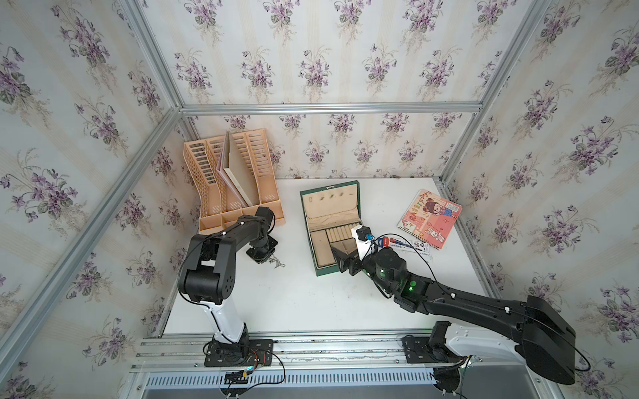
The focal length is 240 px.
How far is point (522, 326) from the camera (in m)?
0.429
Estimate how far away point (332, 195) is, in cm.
94.2
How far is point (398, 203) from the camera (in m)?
1.133
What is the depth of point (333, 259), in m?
0.765
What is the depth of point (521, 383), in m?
0.703
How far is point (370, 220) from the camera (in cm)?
106.1
